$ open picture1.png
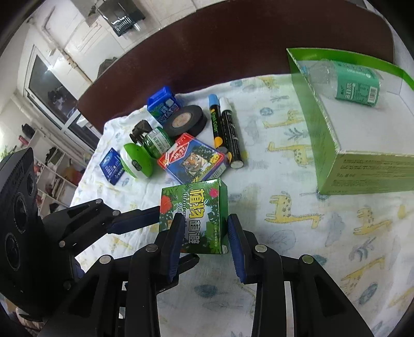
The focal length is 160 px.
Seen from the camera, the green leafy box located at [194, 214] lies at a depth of 12.3 centimeters.
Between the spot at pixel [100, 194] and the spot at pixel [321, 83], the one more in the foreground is the spot at pixel [321, 83].
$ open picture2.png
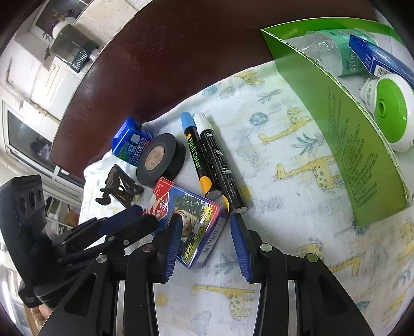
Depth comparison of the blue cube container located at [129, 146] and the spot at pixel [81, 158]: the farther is the spot at pixel [81, 158].
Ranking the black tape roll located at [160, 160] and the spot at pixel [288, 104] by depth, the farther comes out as the black tape roll located at [160, 160].
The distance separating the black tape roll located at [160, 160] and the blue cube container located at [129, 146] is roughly 6.4 centimeters.
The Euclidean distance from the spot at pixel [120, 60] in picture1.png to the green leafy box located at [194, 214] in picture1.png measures 34.0 centimeters.
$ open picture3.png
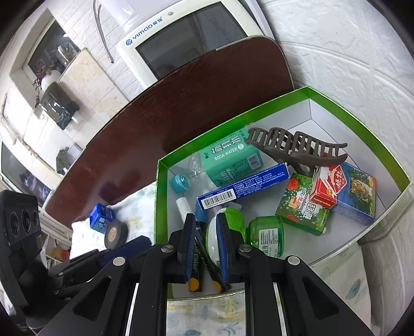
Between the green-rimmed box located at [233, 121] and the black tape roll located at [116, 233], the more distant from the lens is the black tape roll.
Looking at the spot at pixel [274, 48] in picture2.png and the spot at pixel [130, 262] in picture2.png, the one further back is the spot at pixel [274, 48] in picture2.png.
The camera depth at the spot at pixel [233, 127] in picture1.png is 19.9 centimeters.
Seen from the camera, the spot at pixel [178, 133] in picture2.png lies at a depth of 22.0 centimeters.
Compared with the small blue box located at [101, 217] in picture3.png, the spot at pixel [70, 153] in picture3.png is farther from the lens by 44.4 centimeters.
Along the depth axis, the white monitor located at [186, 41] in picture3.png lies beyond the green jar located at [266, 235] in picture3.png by 4.5 centimeters.
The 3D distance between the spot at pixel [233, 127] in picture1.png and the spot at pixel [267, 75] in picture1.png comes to 13.0 centimeters.
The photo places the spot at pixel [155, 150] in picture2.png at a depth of 20.3 centimeters.
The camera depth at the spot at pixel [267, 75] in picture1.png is 21.8 centimeters.
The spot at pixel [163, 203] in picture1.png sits 14.0 centimeters from the camera.
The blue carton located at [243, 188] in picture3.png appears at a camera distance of 17.1 centimeters.
